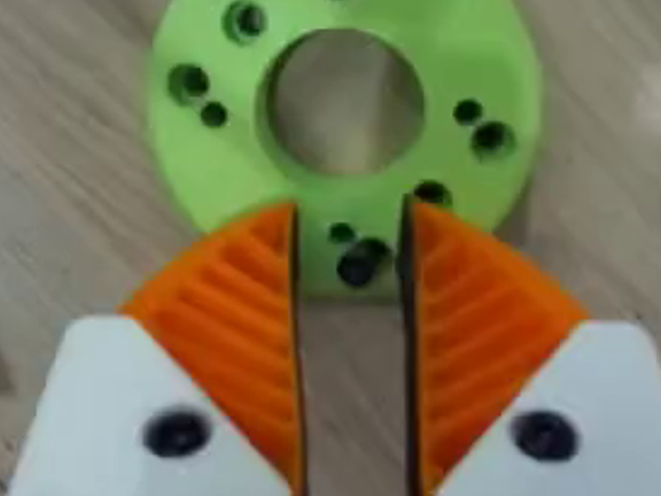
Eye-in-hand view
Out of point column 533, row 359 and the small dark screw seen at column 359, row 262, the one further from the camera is the small dark screw seen at column 359, row 262.
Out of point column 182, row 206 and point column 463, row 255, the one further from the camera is point column 182, row 206.
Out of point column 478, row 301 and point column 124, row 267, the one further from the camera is point column 124, row 267.
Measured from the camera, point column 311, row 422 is twenty-four centimetres away.
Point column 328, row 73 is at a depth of twenty-one centimetres.
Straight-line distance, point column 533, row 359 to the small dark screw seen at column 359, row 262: six centimetres.
